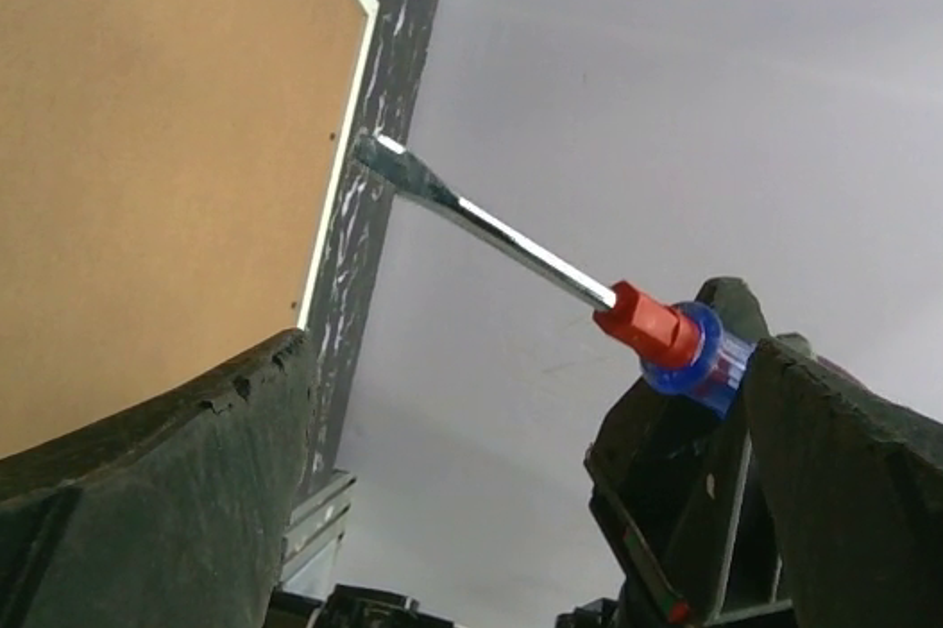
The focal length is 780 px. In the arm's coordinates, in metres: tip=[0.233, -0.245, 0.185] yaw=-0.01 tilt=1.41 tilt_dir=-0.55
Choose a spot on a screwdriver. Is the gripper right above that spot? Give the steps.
Screwdriver: at (695, 355)
Where the gripper would land: left of the picture
Offset right in the picture ≈ 0.008 m
Offset up in the picture ≈ -0.036 m
Picture right, in the arm's axes = (cos(yaw), sin(yaw)) = (cos(-0.01), sin(-0.01)) = (1.000, -0.010)
Picture up, in the arm's axes = (-sin(yaw), cos(yaw)) = (0.010, 1.000)
Move = offset right * picture right + offset up * picture up = 0.008 * (1.000, -0.010) + (-0.036) * (0.010, 1.000) = (0.008, -0.036) m
New position = tip + move = (0.233, -0.245) + (0.008, -0.036) = (0.241, -0.281) m
Distance to move = sqrt(0.008^2 + (-0.036)^2) = 0.037 m
Lined up (within 0.02 m)? 0.037 >= 0.02, so no
